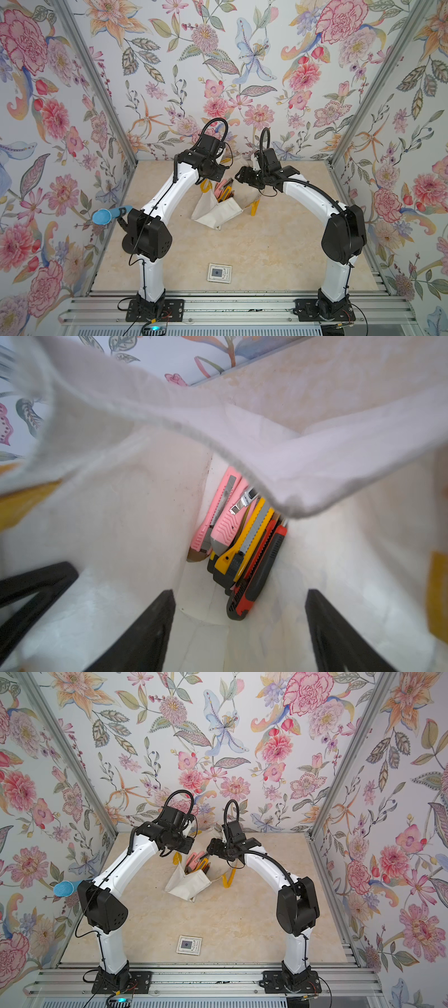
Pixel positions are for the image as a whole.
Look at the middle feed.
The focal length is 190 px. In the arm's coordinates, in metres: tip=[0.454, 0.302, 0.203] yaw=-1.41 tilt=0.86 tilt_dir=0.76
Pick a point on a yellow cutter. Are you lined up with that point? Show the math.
Yellow cutter: at (248, 534)
Where the gripper would land if it went straight down: (316, 565)
Offset right in the picture ~ -0.073 m
Offset up in the picture ~ 0.036 m
Picture right, in the arm's axes = (cos(yaw), sin(yaw)) = (cos(-1.41), sin(-1.41)) = (0.160, -0.987)
Picture up, in the arm's axes = (-sin(yaw), cos(yaw)) = (0.987, 0.160)
Move = offset right * picture right + offset up * picture up = -0.073 * (0.160, -0.987) + 0.036 * (0.987, 0.160) = (0.024, 0.078) m
New position = tip + move = (0.454, 0.302) + (0.024, 0.078) = (0.478, 0.380) m
Distance to move = sqrt(0.024**2 + 0.078**2) = 0.082 m
Lined up (within 0.02 m)? 0.082 >= 0.02, so no
